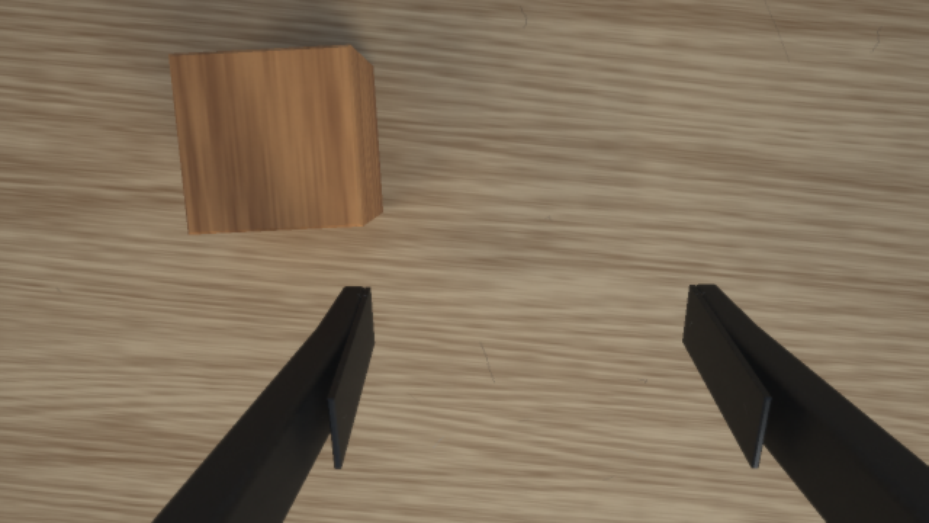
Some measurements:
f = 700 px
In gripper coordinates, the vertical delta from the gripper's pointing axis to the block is 3.4 centimeters up.
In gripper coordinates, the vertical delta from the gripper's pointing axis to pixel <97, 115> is 3.2 centimeters up.
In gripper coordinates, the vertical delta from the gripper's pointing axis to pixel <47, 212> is 1.0 centimeters up.
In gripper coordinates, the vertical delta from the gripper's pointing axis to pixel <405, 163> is 2.1 centimeters up.
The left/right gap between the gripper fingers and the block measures 4.8 centimeters left.
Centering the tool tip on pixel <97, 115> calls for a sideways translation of 9.8 centimeters left.
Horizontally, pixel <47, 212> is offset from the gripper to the left.
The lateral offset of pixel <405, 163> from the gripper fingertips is 2.7 centimeters left.
